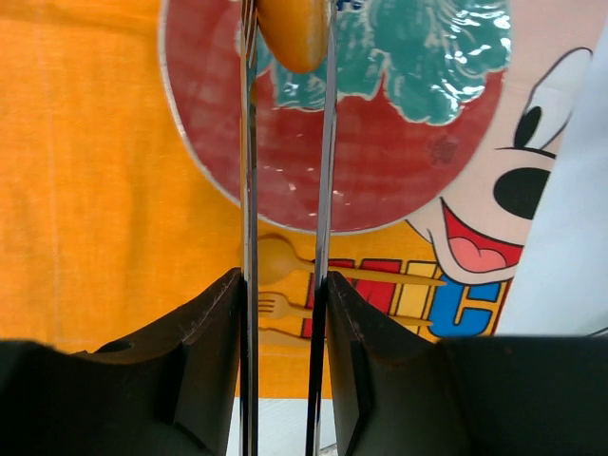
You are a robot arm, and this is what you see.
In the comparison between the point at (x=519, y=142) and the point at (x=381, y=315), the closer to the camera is the point at (x=381, y=315).
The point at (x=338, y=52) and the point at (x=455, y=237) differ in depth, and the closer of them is the point at (x=338, y=52).
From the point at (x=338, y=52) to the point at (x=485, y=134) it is 11cm.
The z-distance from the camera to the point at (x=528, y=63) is 26cm.
